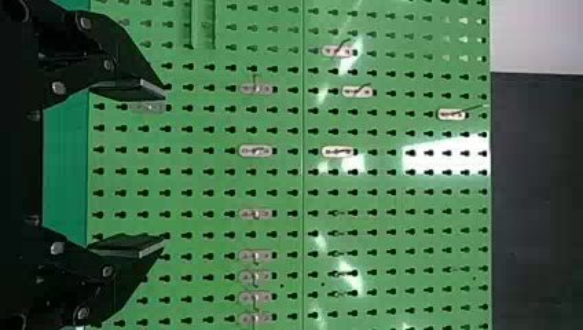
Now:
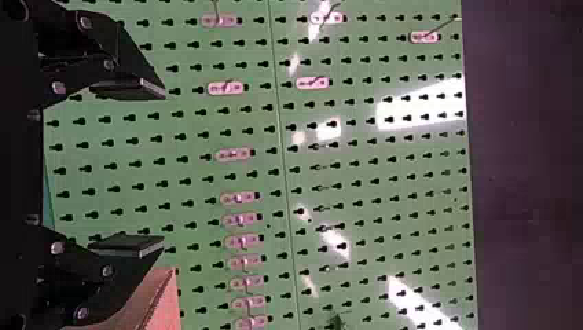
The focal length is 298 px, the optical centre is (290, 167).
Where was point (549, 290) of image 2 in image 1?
out of view
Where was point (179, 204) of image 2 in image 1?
[201, 257]
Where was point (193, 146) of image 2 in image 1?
[220, 204]
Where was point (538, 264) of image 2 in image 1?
out of view
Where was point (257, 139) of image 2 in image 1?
[281, 202]
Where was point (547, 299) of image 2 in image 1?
out of view
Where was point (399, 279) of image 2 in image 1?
out of view
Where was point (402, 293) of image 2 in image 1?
out of view
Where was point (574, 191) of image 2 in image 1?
out of view
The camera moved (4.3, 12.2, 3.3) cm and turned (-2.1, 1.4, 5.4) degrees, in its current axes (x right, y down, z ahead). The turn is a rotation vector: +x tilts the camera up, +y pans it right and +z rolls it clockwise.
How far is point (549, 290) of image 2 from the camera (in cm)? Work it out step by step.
In image 1: out of view, so can't triangulate
Estimated depth ≈ 177.6 cm
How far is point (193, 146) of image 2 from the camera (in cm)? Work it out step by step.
In image 1: (220, 204)
Lens distortion: small
With the camera's turn undone = (220, 204) rotated by (2.1, -1.4, -5.4) degrees = (216, 200)
Shift in y = 200 - 146 = 54 px
Pixels from centre = 200 - 167 = 33 px
Depth = (focal length * move down - pixels from centre * move ahead) / shift = (298 * 12.2 - 33 * 3.3) / 54 = (3635.6 - 108.9) / 54 = 3526.7 / 54 = 65.3 cm
